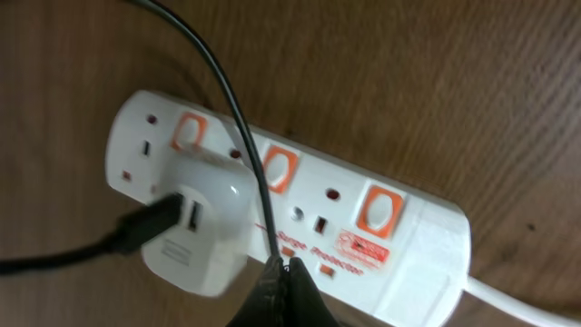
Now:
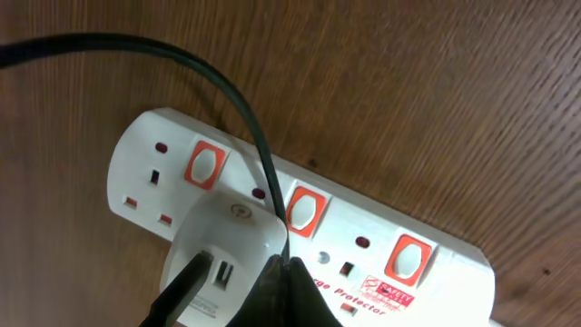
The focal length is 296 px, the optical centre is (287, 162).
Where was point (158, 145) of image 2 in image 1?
[148, 117]
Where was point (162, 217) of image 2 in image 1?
[153, 187]
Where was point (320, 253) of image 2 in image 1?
[294, 210]
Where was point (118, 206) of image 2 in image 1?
[116, 182]
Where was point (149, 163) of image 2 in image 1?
[141, 134]
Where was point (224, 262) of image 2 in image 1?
[195, 203]
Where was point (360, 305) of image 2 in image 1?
[338, 265]
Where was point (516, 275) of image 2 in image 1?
[501, 234]
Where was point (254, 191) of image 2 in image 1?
[232, 152]
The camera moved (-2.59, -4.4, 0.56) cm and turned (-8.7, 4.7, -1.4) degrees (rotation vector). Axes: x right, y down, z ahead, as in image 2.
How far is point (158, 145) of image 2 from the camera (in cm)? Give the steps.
Same point in image 1: (148, 117)
Lens distortion: small
Without the rotation = (148, 117) rotated by (8.7, -4.7, 1.4) degrees = (113, 62)
Disparity in y = 62 - 145 = -83 px
Pixels from centre = 62 - 162 = -100 px
Depth = (focal length · move down - pixels from centre · move ahead) / disparity = (296 · (-4.4) - (-100) · 0.56) / (-83) = (-1302.4 - (-56)) / (-83) = -1246.4 / (-83) = 15.0 cm
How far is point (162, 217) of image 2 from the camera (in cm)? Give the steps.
Same point in image 1: (153, 187)
Lens distortion: small
Without the rotation = (153, 187) rotated by (8.7, -4.7, 1.4) degrees = (123, 138)
Disparity in y = 138 - 217 = -79 px
Pixels from centre = 138 - 162 = -24 px
Depth = (focal length · move down - pixels from centre · move ahead) / disparity = (296 · (-4.4) - (-24) · 0.56) / (-79) = (-1302.4 - (-13.44)) / (-79) = -1288.96 / (-79) = 16.3 cm
